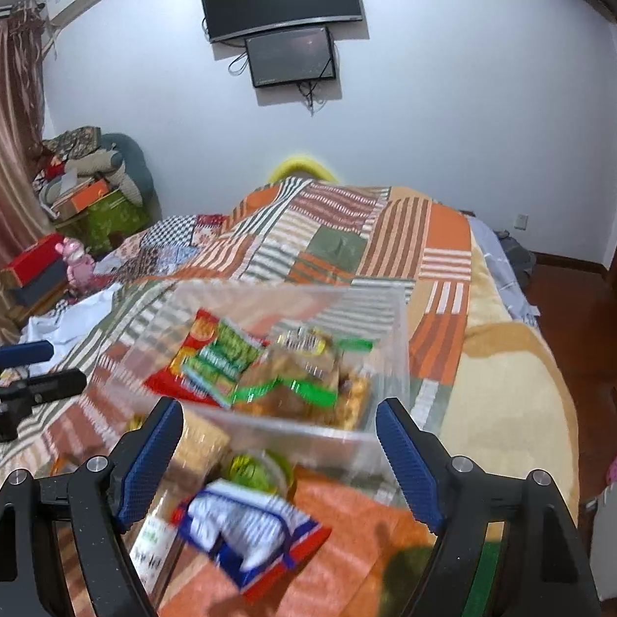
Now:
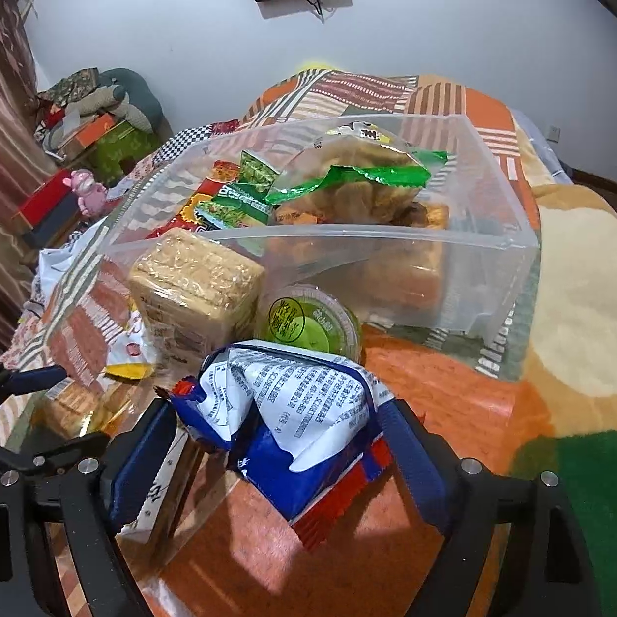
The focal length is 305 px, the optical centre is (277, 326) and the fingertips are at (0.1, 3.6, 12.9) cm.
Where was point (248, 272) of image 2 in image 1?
[219, 442]
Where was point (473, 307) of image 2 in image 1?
[372, 461]
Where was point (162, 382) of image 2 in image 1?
[161, 501]
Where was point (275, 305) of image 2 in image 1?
[236, 457]
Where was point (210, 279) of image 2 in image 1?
[197, 448]
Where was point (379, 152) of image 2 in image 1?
[311, 367]
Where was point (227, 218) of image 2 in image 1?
[206, 376]
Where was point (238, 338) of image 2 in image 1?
[212, 479]
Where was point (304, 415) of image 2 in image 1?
[248, 540]
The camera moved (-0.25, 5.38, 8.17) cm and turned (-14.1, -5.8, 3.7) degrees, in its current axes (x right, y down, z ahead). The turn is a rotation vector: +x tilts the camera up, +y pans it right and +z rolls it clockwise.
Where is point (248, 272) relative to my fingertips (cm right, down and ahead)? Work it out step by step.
In image 1: (219, 442)
Lens distortion: too large to triangulate
Depth ≈ 13.0 cm
Right of the camera = (x - centre x) · depth / focal length = (248 - 277) · 13.0 / 305 = -1.2 cm
Down from the camera = (y - centre y) · depth / focal length = (272 - 326) · 13.0 / 305 = -2.3 cm
From the fingertips = (right, down, depth) - fingertips = (-1.2, -2.3, 13.0) - (0.1, 3.6, 12.9) = (-1.3, -5.9, 0.1) cm
Between the fingers? no
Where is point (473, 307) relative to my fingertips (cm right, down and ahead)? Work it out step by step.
In image 1: (372, 461)
Lens distortion: too large to triangulate
Depth ≈ 12.7 cm
Right of the camera ≈ 9.6 cm
Down from the camera ≈ -1.0 cm
From the fingertips = (right, down, depth) - fingertips = (9.6, -1.0, 12.7) - (0.1, 3.6, 12.9) = (9.5, -4.6, -0.2) cm
Between the fingers? no
